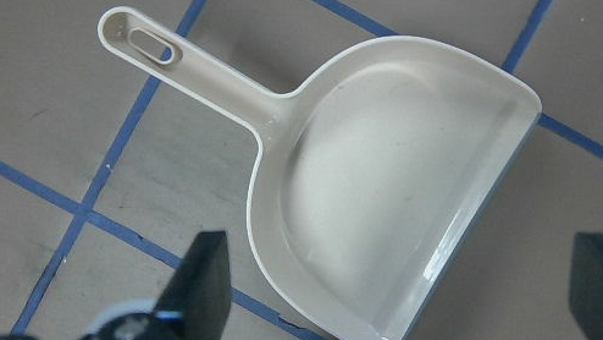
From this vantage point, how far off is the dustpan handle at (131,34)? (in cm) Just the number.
44.3

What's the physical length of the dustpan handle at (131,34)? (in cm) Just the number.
15.8

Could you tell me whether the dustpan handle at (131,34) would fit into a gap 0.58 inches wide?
No

